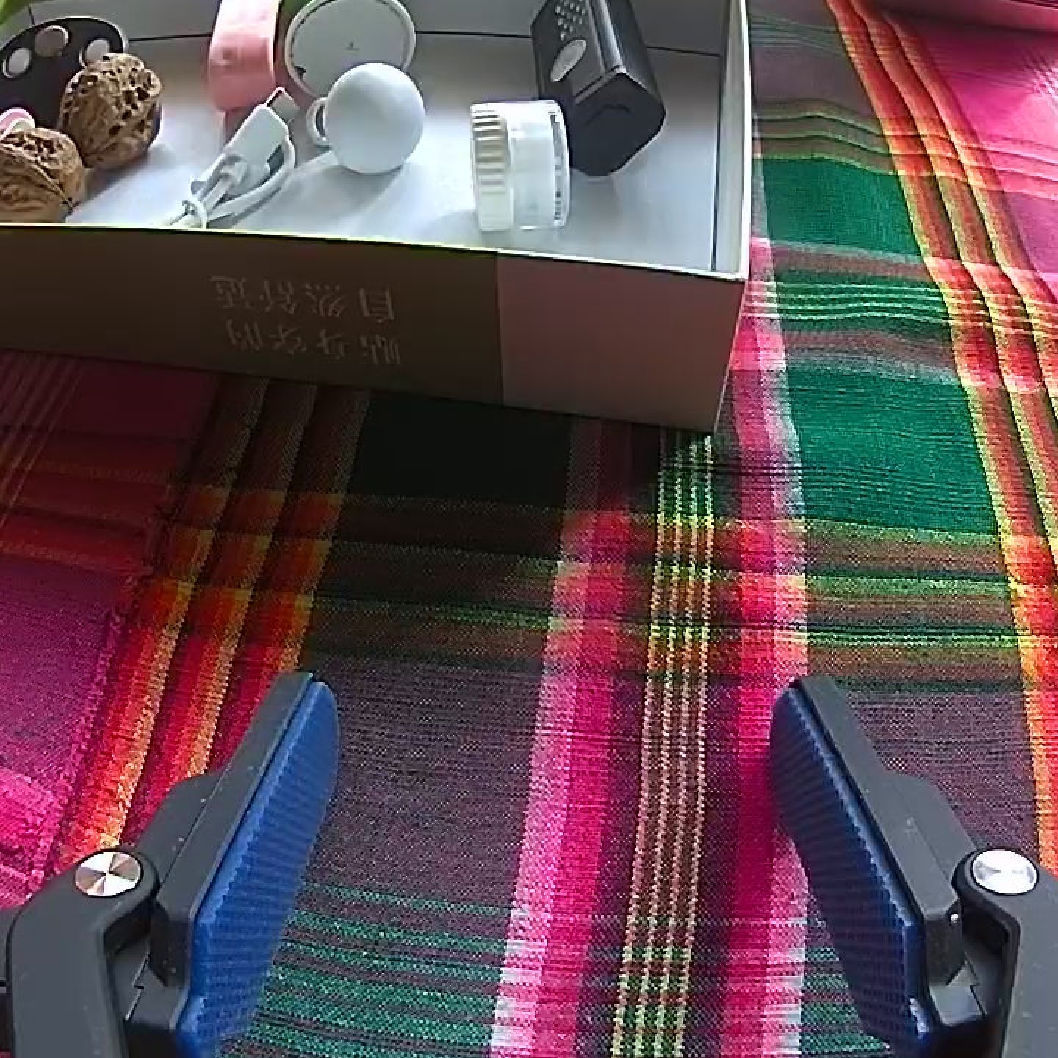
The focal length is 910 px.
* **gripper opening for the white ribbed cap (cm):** 2
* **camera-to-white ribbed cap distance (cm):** 17
